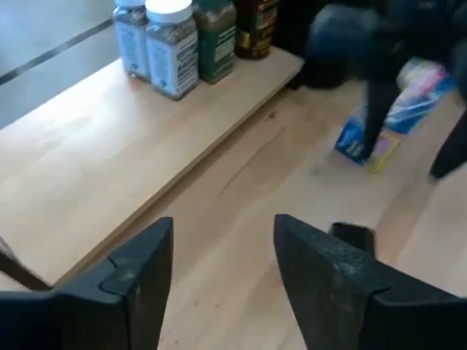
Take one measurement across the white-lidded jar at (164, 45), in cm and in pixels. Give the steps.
True span ≈ 5.3 cm
Opposite edges: (147, 46), (197, 44)
Span in pixels = √((197 - 147)² + (46 - 44)²) = 50 px
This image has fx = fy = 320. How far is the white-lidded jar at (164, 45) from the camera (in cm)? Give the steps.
Distance = focal length · true span / span in pixels = 320 · 5.3 / 50 = 33.9 cm
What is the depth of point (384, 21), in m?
0.196
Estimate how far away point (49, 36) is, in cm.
209.0
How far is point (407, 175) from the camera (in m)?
0.365
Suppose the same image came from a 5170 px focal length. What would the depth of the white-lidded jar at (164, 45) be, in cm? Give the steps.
Distance = focal length · true span / span in pixels = 5170 · 5.3 / 50 = 548.0 cm
